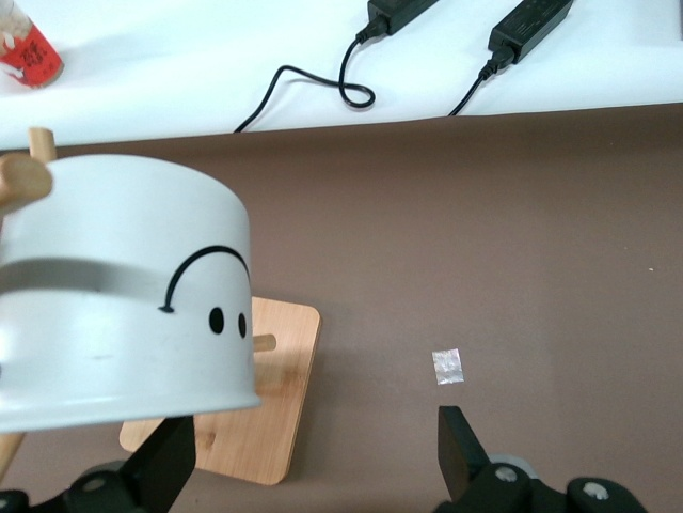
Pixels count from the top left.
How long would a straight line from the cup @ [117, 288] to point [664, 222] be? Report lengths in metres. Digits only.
0.477

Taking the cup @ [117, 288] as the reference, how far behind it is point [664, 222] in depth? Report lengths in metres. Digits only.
0.281

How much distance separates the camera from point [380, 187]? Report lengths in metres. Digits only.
0.453

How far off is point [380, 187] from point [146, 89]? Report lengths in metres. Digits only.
0.357

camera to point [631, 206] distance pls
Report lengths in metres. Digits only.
0.414

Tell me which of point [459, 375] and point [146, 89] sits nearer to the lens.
point [459, 375]

